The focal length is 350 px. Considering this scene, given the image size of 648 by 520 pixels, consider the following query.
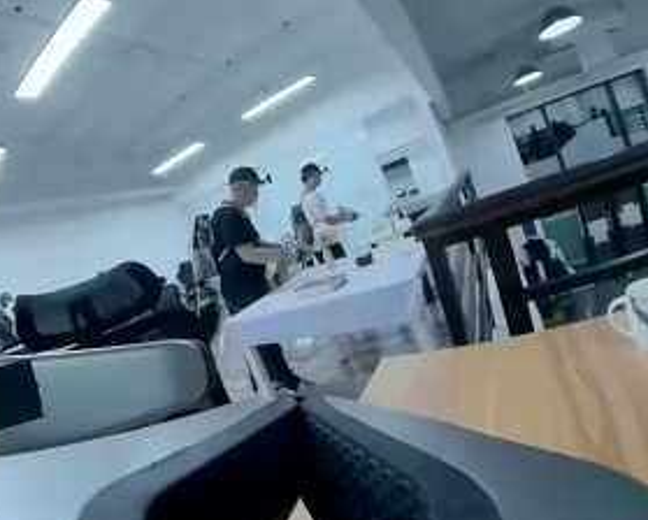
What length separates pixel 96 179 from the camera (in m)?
4.737

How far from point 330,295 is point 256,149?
423.5cm

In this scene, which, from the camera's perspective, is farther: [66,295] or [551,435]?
[66,295]

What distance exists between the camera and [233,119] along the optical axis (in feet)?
16.759

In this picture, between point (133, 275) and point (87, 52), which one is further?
point (87, 52)

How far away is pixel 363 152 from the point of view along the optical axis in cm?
480.2

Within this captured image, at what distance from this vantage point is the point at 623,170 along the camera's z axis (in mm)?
585

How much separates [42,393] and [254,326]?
63.79 inches

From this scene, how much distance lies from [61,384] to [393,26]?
2606mm

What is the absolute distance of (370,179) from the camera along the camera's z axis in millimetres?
4855

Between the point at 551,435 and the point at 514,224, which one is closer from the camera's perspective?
the point at 551,435

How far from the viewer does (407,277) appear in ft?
4.531

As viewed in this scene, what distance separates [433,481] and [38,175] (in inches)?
234.30

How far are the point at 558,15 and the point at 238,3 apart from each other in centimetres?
334.1

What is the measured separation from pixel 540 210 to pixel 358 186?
433.0 centimetres

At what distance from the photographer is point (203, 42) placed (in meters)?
3.434

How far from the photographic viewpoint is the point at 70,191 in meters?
4.444

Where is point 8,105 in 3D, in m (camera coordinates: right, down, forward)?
(-3.393, -1.580, 2.732)

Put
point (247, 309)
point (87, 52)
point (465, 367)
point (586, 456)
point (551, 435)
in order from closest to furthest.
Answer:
point (586, 456)
point (551, 435)
point (465, 367)
point (247, 309)
point (87, 52)

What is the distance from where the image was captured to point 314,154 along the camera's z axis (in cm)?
497.3

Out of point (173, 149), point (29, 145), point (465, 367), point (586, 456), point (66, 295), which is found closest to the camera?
point (586, 456)

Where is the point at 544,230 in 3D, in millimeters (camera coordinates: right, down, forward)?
(4029, -462, 5835)

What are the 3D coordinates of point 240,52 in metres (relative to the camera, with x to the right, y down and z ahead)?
(-1.053, -2.619, 3.901)
